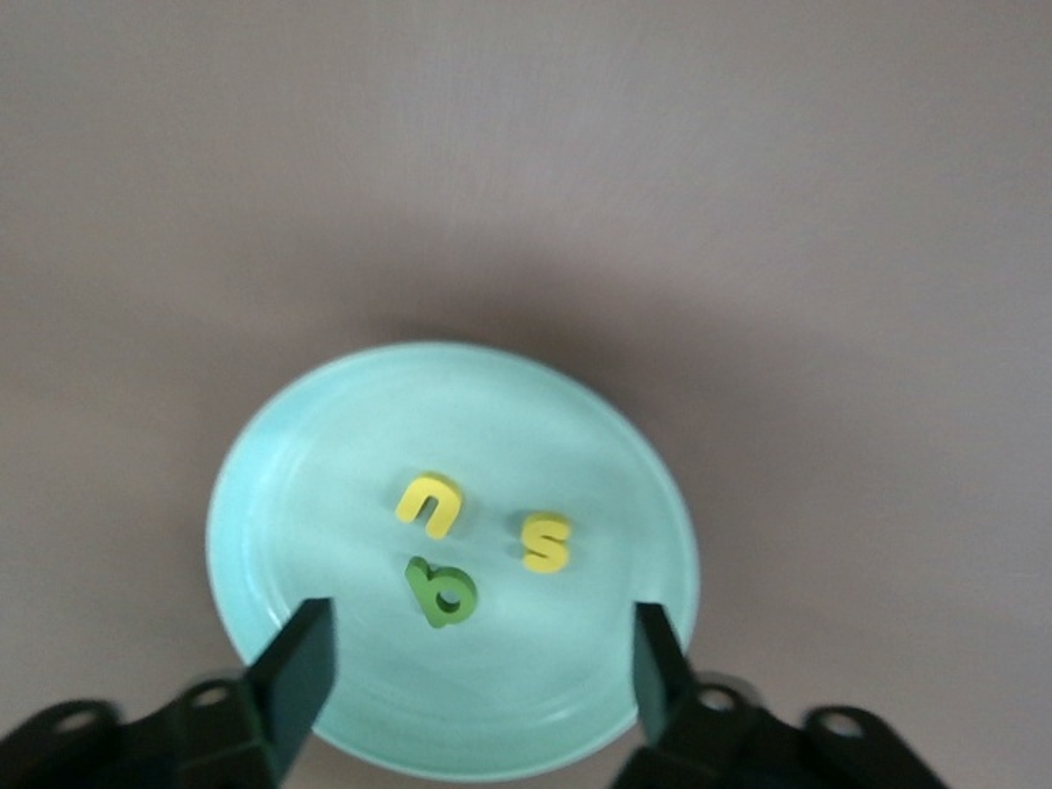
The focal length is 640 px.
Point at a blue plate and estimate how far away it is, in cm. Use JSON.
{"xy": [484, 516], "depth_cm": 26.7}
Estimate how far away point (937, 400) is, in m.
0.25
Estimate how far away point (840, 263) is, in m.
0.23
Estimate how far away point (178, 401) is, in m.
0.27
